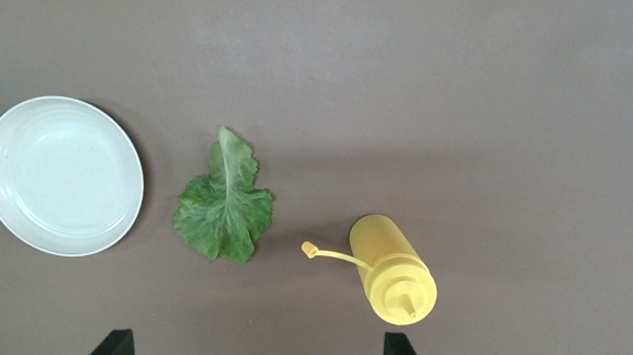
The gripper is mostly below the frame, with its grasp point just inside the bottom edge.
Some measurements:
Suppose you drive the end effector forward by 9.5 cm. Would you still come up short of the yellow bottle? Write 1 for yes and 0 for no.
1
How far is the yellow bottle laterally from where the fingertips are? (Unit: centimeters) A rough figure will do. Use signs: + is right.
11
